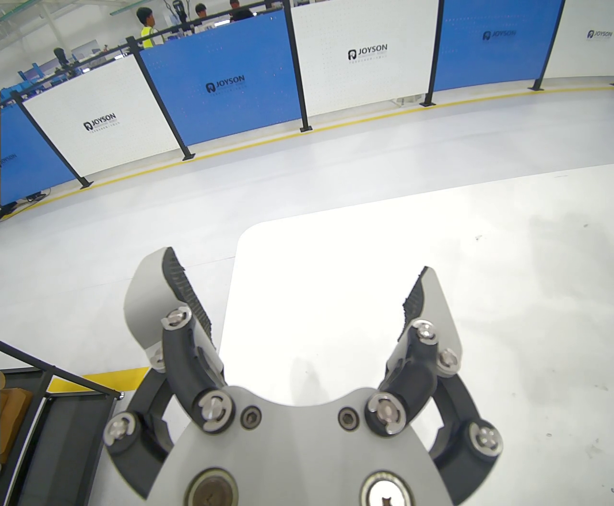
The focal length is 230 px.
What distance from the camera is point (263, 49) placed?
82.82 inches

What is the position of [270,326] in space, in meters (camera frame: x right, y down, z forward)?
(-0.036, 0.086, 0.293)

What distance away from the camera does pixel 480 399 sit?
0.206m

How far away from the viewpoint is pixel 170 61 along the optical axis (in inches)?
79.90

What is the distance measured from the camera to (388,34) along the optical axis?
6.810 feet

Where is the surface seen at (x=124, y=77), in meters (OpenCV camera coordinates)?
(-1.653, -1.723, 2.014)

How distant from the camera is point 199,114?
94.03 inches

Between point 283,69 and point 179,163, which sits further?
point 179,163

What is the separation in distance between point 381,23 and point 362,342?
2992 millimetres

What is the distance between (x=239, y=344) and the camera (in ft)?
0.939

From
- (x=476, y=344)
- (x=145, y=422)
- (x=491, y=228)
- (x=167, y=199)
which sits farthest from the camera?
(x=167, y=199)

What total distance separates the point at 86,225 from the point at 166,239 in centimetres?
107.2

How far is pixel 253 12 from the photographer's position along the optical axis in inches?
78.26

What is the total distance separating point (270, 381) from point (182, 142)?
2.973 metres

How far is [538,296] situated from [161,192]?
8.539 feet

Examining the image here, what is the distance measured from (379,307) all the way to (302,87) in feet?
9.288

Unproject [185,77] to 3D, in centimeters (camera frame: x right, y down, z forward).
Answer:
(-111.0, -177.8, 214.0)

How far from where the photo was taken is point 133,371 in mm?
1050

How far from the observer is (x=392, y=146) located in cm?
200.6

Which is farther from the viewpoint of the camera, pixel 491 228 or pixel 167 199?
pixel 167 199

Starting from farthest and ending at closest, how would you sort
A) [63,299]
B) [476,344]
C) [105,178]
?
[105,178]
[63,299]
[476,344]

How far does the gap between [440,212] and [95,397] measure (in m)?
1.420

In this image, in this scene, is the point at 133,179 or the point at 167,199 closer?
the point at 167,199
